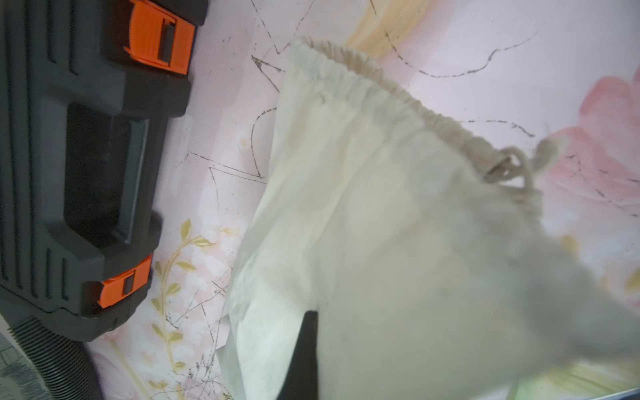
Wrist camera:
| range to the surface at (104, 254) (cm) | 20 |
| the surface at (125, 312) distance from viewpoint (cm) | 25 |
| camera range to the surface at (485, 47) (cm) | 16 |
| camera depth of the surface at (258, 148) (cm) | 22 |
| closest between the surface at (333, 348) and the surface at (570, 91) | surface at (333, 348) |
| the surface at (52, 110) distance from lens (cm) | 16 |
| direct distance the surface at (125, 312)–the surface at (104, 254) (cm) | 10 |
